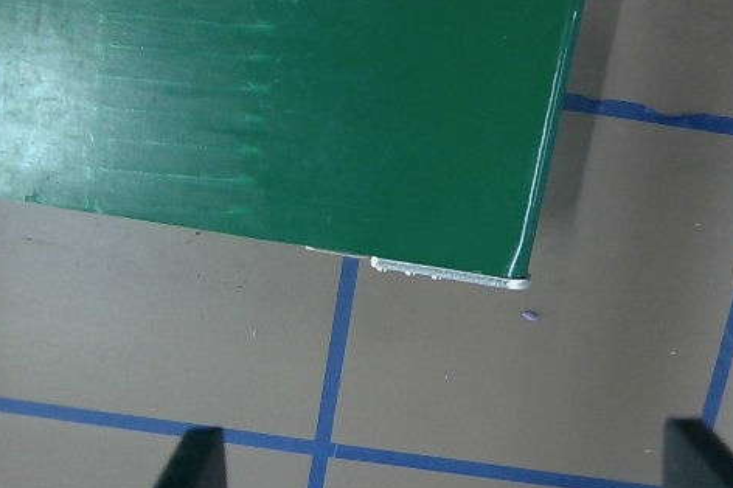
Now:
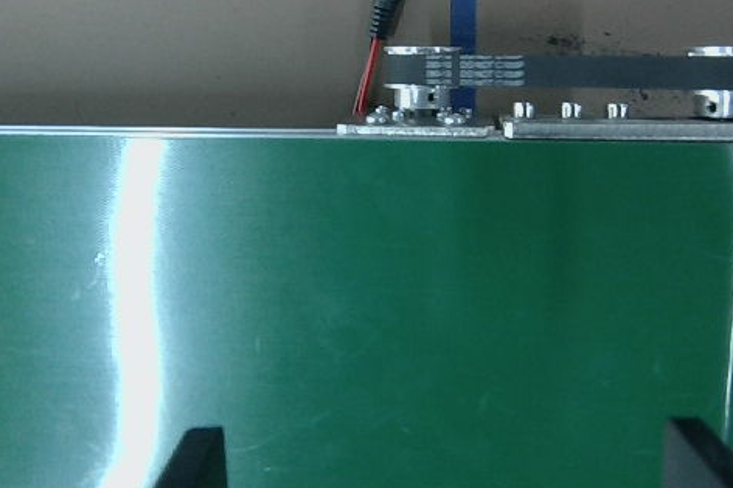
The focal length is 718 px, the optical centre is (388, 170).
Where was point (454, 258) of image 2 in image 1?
[378, 26]
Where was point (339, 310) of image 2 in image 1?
[295, 52]
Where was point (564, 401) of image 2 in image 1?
[436, 134]
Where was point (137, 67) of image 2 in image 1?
out of view
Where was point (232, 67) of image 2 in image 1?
out of view
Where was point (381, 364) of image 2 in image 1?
[318, 94]
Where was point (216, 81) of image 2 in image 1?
out of view
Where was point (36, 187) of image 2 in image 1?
out of view
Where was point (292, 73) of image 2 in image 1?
out of view
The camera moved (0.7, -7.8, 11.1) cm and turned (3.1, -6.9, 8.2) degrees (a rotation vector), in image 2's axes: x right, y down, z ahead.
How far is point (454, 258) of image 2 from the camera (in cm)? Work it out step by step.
In image 1: (378, 26)
Lens distortion: small
Without the rotation = (378, 26) rotated by (-3.1, 6.9, -8.2) degrees = (447, 62)
Shift in y = 62 - 258 = -196 px
Pixels from centre = 62 - 170 = -108 px
Depth = (focal length * move down - pixels from centre * move ahead) / shift = (718 * (-7.8) - (-108) * 11.1) / (-196) = (-5600.4 - (-1198.8)) / (-196) = -4401.6 / (-196) = 22.5 cm
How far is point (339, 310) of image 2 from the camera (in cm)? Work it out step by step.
In image 1: (295, 52)
Lens distortion: small
Without the rotation = (295, 52) rotated by (-3.1, 6.9, -8.2) degrees = (369, 100)
Shift in y = 100 - 310 = -210 px
Pixels from centre = 100 - 170 = -70 px
Depth = (focal length * move down - pixels from centre * move ahead) / shift = (718 * (-7.8) - (-70) * 11.1) / (-210) = (-5600.4 - (-777)) / (-210) = -4823.4 / (-210) = 23.0 cm
